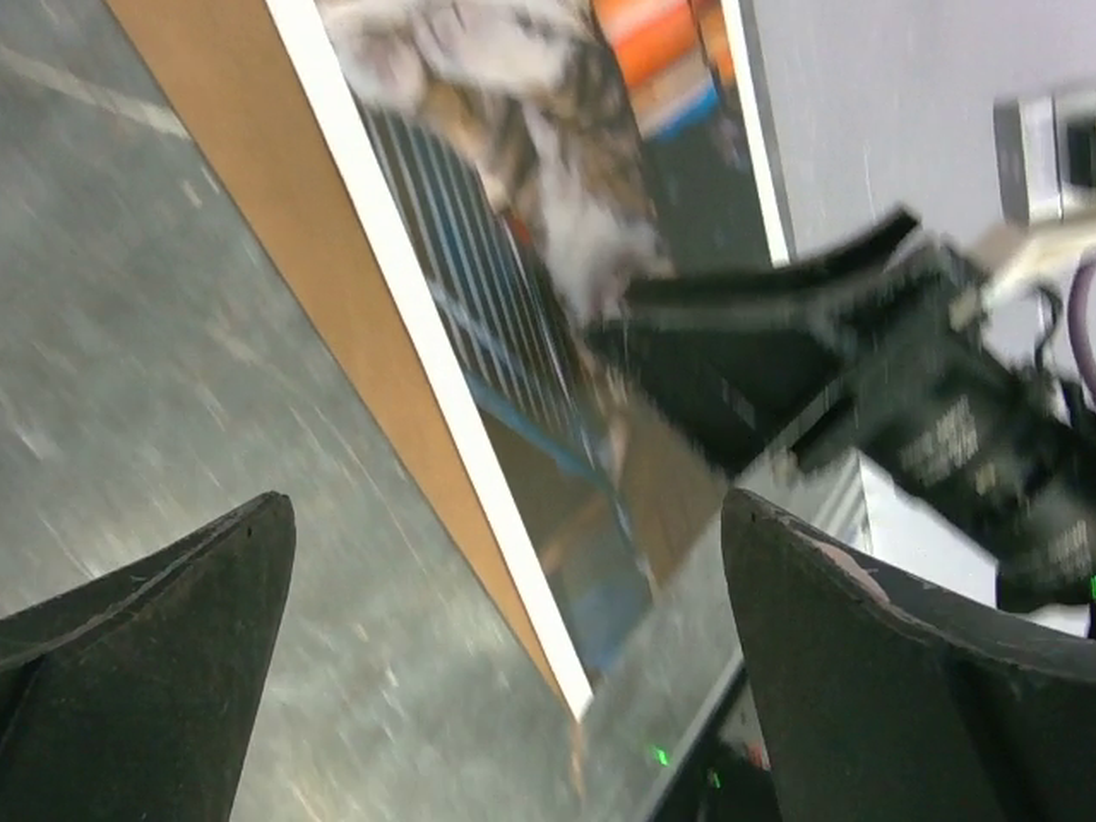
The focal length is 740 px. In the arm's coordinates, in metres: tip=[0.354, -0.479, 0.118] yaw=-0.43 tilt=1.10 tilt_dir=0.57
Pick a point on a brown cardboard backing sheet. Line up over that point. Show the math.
Brown cardboard backing sheet: pixel (211, 50)
Where the gripper would land: (253, 468)
Gap right in the picture ≈ -0.014 m
Gap up in the picture ≈ 0.117 m
Picture right, in the arm's axes = (cos(yaw), sin(yaw)) = (cos(-0.43), sin(-0.43)) = (0.909, -0.417)
Picture up, in the arm's axes = (-sin(yaw), cos(yaw)) = (0.417, 0.909)
Move = gap right × picture right + gap up × picture up = -0.014 × (0.909, -0.417) + 0.117 × (0.417, 0.909) = (0.036, 0.112) m
Target = tip + move = (0.354, -0.479) + (0.036, 0.112) = (0.390, -0.367) m
Length of the move = √(0.036² + 0.112²) = 0.118 m
Lined up to begin with (within 0.02 m)? 0.118 ≥ 0.02, so no
